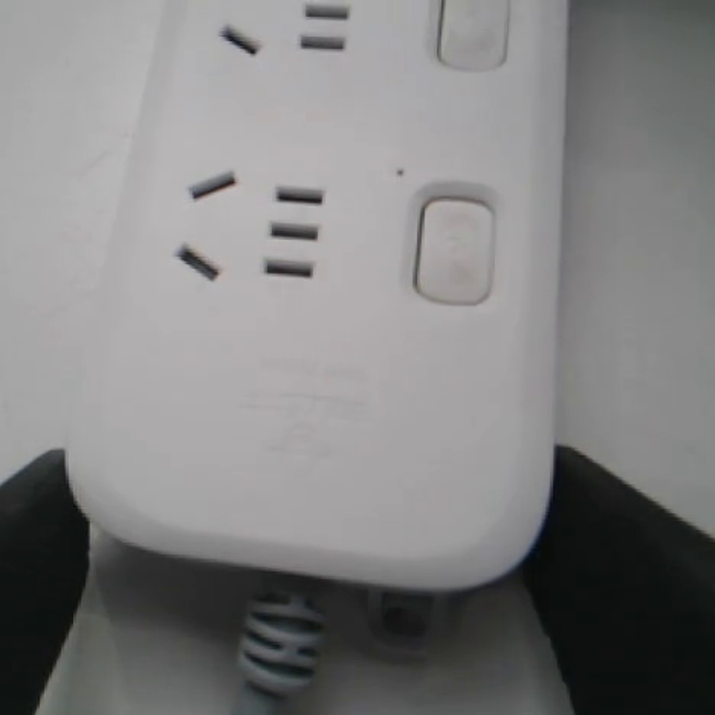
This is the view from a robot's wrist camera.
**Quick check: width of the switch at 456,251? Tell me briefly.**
The span of the switch at 456,251 from edge to edge is 1.1 centimetres.

